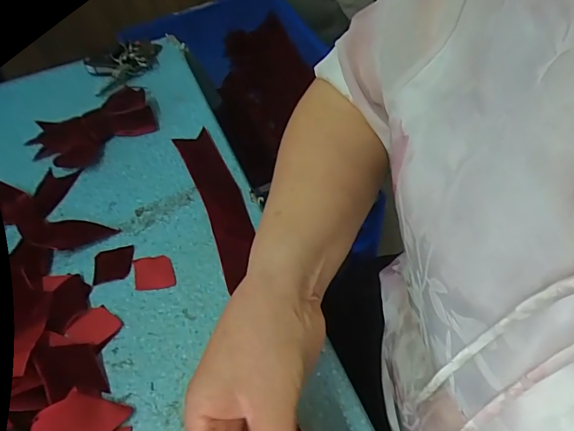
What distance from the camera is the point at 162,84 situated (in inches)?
20.95

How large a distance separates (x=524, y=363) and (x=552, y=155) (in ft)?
0.294

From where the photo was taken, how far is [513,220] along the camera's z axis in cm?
18.0

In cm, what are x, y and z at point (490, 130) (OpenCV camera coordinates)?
(9.2, -3.8, 19.3)

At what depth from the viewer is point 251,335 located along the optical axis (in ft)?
0.724

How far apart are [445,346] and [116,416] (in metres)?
0.232

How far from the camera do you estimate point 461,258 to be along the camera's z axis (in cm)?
20.0

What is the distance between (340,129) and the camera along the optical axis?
1.003ft

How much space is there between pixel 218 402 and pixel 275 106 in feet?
2.230

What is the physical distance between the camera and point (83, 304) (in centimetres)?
36.4

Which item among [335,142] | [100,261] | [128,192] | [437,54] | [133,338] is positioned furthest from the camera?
[128,192]

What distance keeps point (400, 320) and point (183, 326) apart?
174mm

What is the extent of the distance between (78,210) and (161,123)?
138mm

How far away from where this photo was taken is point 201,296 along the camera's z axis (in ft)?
1.198

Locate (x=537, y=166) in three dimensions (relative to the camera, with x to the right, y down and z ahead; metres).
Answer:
(0.101, -0.020, 0.171)

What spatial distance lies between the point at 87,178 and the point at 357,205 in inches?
11.83

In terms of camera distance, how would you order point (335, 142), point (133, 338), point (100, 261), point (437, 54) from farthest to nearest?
point (100, 261)
point (133, 338)
point (335, 142)
point (437, 54)

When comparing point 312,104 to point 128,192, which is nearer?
point 312,104

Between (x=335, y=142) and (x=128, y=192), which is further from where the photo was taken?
(x=128, y=192)

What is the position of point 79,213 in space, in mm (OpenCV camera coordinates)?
(-205, -2, 421)

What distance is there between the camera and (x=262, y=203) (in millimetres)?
427

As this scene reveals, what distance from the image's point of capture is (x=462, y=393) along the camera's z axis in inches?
8.77
